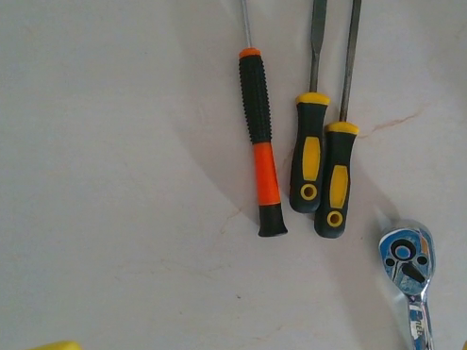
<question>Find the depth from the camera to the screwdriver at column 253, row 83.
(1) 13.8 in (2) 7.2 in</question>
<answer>2</answer>
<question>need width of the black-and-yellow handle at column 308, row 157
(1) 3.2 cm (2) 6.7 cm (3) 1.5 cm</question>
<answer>3</answer>
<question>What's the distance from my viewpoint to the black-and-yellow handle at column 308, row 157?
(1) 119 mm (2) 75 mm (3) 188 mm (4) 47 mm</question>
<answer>3</answer>
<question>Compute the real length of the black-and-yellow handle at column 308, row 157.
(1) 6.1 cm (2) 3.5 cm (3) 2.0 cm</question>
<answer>1</answer>
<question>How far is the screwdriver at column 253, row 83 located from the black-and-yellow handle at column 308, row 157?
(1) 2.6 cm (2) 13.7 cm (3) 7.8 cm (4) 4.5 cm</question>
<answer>4</answer>
